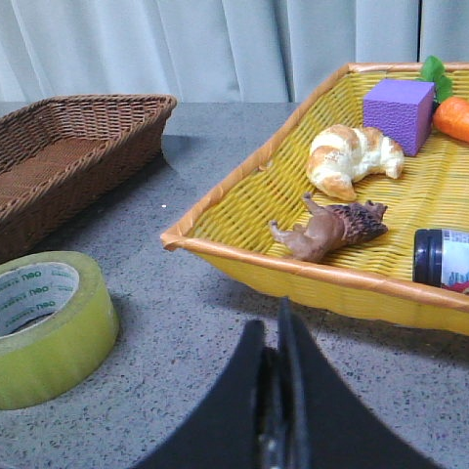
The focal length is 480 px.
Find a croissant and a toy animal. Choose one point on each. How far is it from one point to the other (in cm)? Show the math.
Croissant: pixel (348, 155), depth: about 46.7 cm
Toy animal: pixel (334, 226), depth: about 38.0 cm
Gap across the image: about 7.2 cm
Depth gap = 46.7 - 38.0 = 8.7 cm
Total distance = sqrt(gap across the image^2 + depth gap^2) = sqrt(7.2^2 + 8.7^2) = 11.3 cm
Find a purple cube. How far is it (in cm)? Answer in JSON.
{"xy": [399, 116], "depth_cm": 49.7}
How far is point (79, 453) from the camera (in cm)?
28.1
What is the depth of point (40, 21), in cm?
85.5
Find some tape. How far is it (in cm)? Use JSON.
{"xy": [50, 352], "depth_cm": 30.2}
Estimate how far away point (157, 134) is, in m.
0.604
